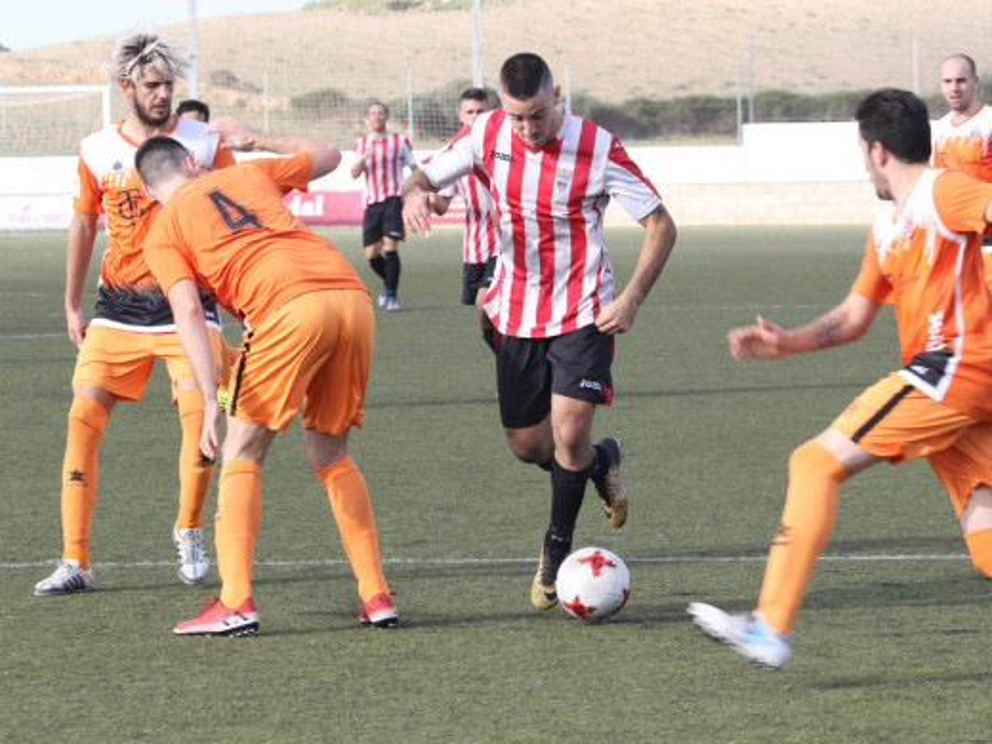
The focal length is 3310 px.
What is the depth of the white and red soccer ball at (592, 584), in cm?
1056.2
